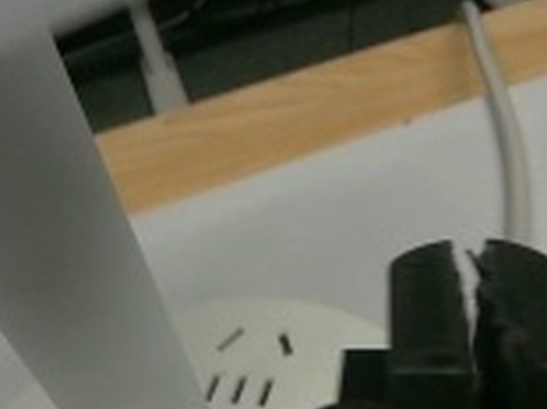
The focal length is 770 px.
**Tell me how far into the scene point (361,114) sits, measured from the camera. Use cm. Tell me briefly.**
33.4 cm, roughly.

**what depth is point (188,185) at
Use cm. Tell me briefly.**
Approximately 32.2 cm.

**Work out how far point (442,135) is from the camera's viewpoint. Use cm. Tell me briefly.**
Roughly 27.9 cm.

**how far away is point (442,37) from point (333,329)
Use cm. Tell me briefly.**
It's about 23.8 cm.

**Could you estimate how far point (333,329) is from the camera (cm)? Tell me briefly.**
I'd say 17.7 cm.

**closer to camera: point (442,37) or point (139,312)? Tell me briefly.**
That would be point (139,312).

